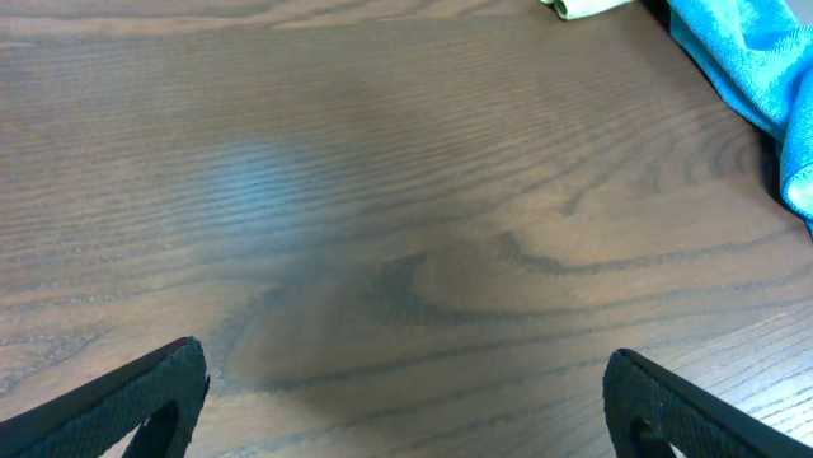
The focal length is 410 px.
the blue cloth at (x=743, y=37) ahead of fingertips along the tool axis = 29 centimetres
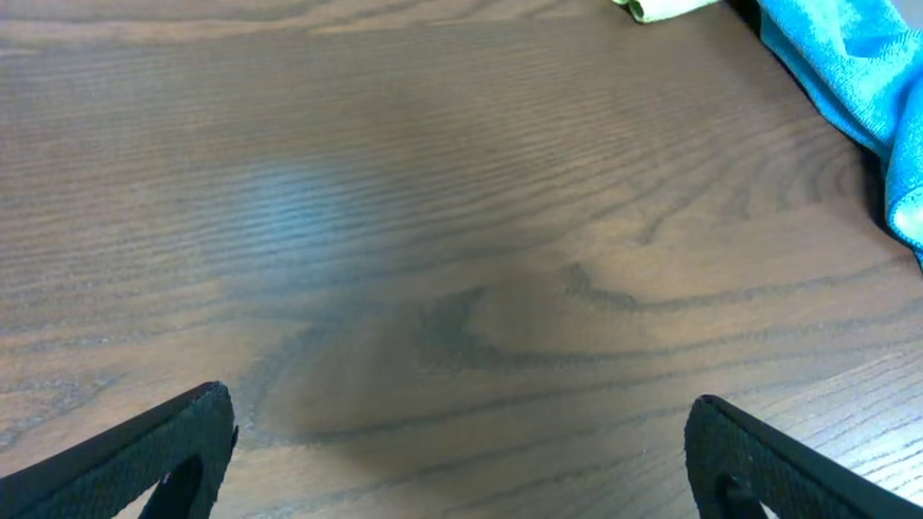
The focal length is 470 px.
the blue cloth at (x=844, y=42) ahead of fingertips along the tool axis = 29 centimetres
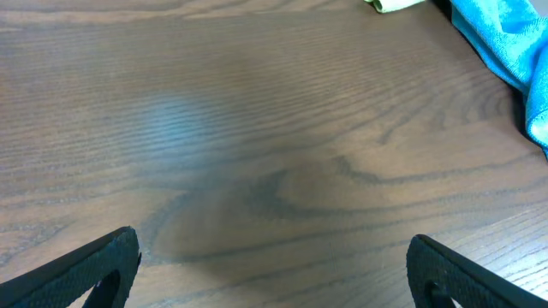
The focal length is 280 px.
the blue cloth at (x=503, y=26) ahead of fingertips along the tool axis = 29 centimetres
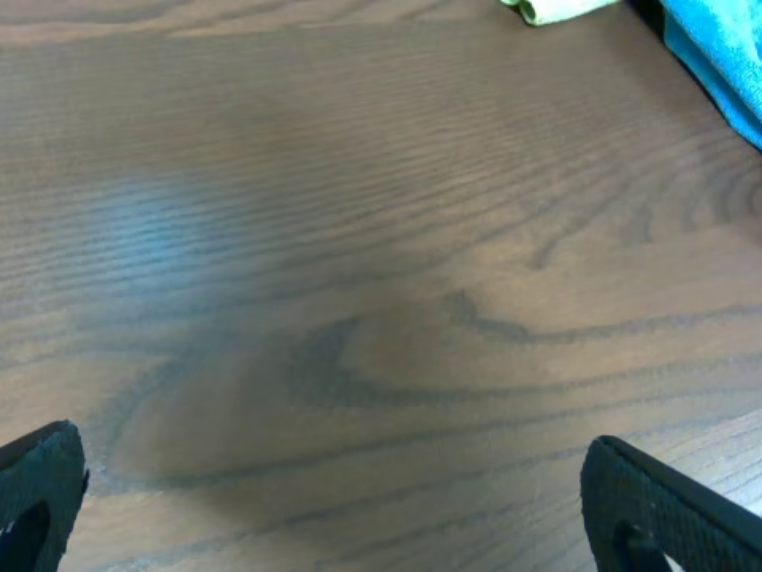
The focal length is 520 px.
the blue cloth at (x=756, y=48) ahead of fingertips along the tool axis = 29 centimetres
